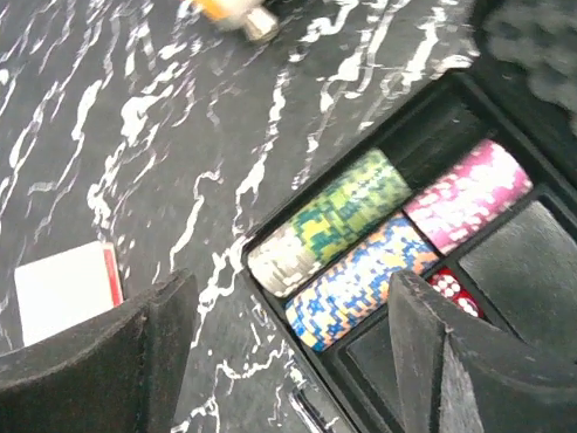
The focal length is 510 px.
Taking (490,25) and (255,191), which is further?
(255,191)

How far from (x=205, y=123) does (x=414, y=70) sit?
16.9 centimetres

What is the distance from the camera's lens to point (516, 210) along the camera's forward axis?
310 mm

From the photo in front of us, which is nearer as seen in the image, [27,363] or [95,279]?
[27,363]

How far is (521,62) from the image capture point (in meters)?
0.290

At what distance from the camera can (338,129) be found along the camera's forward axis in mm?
375

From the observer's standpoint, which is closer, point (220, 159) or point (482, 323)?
point (482, 323)

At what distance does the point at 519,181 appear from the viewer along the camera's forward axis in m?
0.288

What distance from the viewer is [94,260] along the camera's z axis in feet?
1.369

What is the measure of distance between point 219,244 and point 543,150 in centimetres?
23.9

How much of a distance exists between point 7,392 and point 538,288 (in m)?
0.317

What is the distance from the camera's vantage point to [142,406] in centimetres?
9.9

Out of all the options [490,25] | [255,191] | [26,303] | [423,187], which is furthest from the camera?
[26,303]

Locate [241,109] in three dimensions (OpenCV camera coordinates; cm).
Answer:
(-3.6, -8.5, 40.4)

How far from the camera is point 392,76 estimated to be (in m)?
0.365

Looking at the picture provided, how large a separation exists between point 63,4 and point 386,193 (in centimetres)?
36.3

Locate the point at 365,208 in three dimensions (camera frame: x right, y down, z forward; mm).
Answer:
(49, -5, 318)

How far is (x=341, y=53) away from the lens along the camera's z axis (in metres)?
0.380

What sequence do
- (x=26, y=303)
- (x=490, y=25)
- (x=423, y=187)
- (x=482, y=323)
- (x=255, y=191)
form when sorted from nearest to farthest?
(x=482, y=323)
(x=490, y=25)
(x=423, y=187)
(x=255, y=191)
(x=26, y=303)

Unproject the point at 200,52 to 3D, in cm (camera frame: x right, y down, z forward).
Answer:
(-7.2, -13.5, 42.2)

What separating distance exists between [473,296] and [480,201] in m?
0.062

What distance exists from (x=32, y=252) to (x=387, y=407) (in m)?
0.336

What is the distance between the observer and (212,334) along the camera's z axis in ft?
1.295
